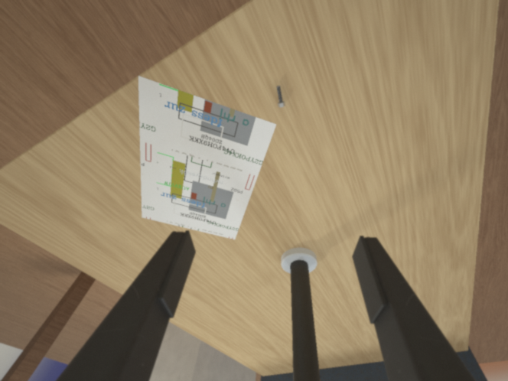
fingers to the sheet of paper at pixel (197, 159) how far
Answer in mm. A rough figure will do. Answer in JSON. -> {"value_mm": 357}
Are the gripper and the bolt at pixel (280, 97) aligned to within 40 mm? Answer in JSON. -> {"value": true}
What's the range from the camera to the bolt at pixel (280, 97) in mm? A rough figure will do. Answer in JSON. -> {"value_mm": 350}
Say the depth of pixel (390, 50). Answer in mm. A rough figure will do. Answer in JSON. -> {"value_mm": 315}
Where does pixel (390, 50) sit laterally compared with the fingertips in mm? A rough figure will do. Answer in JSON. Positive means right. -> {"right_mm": 148}
